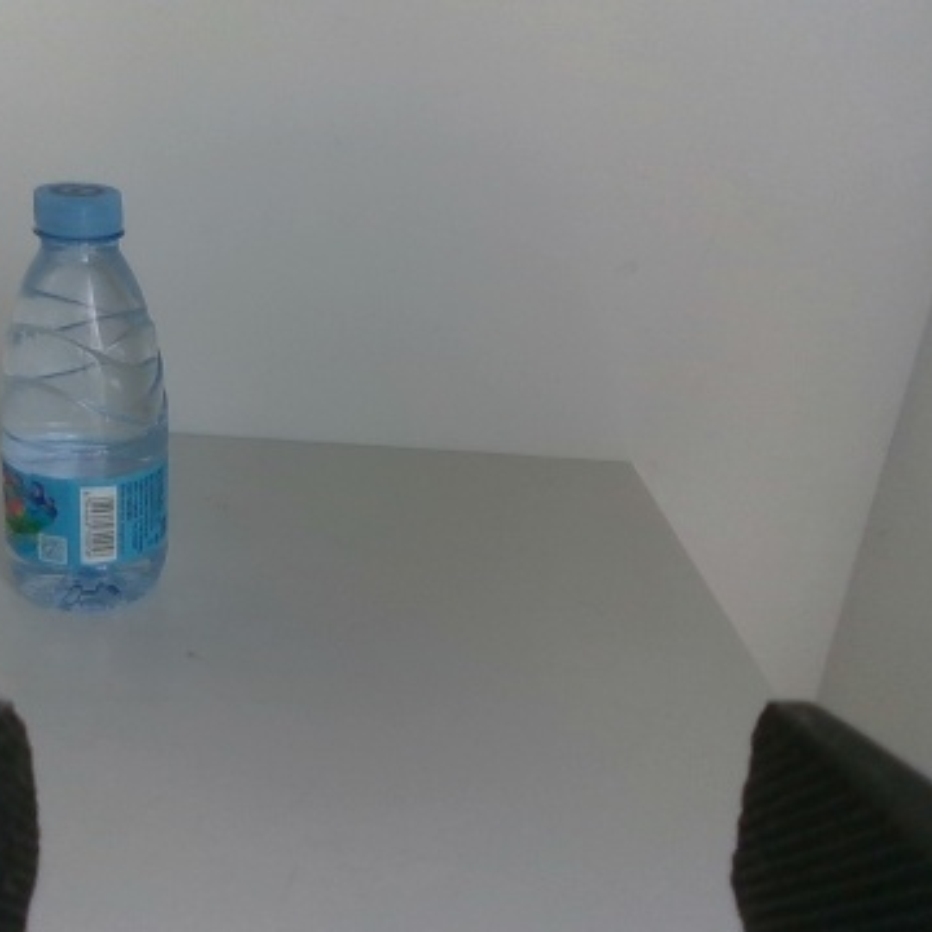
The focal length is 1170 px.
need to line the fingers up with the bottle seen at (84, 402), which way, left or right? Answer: left
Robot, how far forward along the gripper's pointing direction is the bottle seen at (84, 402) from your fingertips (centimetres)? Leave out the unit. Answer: 34
